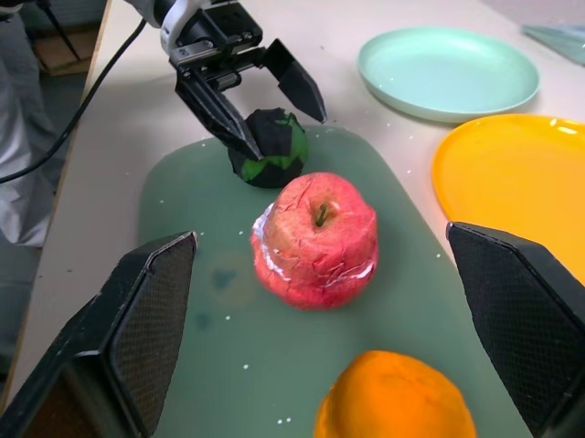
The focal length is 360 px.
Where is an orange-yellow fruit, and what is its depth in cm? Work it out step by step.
Position in the image: (388, 394)
Opposite edges: (328, 394), (461, 394)
Span in pixels = 461 - 328 = 133 px
Physical span ~ 5.6 cm
Distance from the camera = focal length * physical span / span in pixels = 360 * 5.6 / 133 = 15.2 cm
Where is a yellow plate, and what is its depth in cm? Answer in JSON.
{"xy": [508, 172], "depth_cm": 31.0}
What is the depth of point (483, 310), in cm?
8.4
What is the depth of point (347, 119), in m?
0.370
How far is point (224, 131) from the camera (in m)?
0.253
